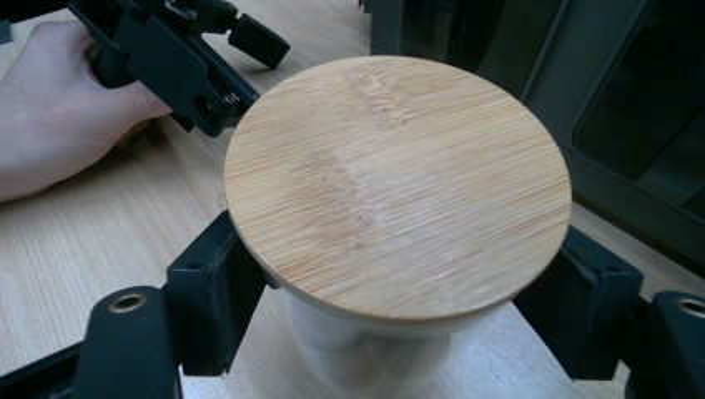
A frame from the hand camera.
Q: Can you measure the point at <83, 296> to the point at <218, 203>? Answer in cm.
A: 7.1 cm
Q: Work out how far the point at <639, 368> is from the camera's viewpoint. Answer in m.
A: 0.062 m
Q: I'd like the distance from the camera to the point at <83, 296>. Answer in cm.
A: 15.9 cm
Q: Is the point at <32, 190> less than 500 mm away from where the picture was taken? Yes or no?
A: yes
